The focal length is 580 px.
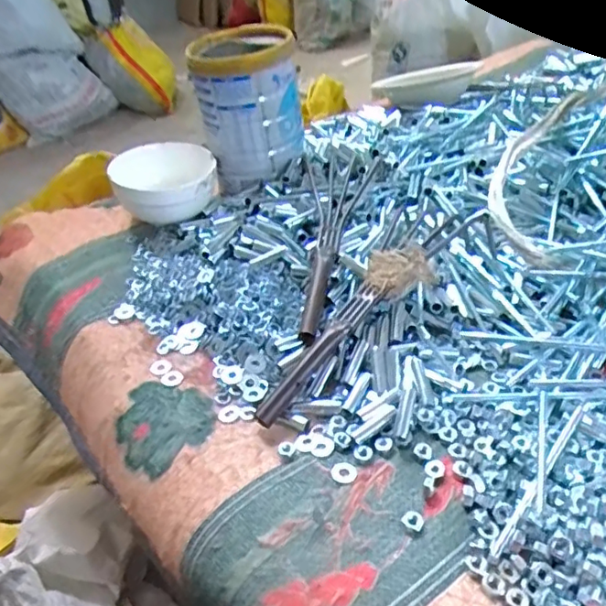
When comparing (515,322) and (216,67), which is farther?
(216,67)

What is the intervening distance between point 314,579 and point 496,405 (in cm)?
20.6

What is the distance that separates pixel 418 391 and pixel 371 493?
0.096 meters

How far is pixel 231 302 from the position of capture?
571 millimetres

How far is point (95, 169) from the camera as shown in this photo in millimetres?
902

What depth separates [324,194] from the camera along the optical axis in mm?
664

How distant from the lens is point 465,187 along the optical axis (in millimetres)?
701

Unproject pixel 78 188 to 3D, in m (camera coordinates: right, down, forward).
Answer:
(-0.344, -0.176, 0.896)

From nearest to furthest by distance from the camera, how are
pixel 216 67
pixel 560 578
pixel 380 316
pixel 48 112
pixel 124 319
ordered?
pixel 560 578 → pixel 380 316 → pixel 124 319 → pixel 216 67 → pixel 48 112

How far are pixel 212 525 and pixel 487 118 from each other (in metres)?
0.644

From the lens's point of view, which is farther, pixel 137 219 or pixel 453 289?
pixel 137 219

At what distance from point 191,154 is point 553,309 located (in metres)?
0.473

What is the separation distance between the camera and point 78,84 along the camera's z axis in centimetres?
248.5

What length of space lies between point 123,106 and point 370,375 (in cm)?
245.7

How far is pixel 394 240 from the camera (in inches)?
23.64

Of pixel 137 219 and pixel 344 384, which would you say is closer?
pixel 344 384

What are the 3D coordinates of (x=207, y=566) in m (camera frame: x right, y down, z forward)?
(-0.065, 0.179, 0.397)

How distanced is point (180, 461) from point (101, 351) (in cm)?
16.6

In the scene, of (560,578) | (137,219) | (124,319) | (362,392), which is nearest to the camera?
(560,578)

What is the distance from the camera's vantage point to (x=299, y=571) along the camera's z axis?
37.5cm

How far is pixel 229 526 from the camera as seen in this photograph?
1.326 feet

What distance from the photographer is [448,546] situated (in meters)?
0.391

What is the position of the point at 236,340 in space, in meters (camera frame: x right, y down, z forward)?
(-0.062, 0.036, 0.546)
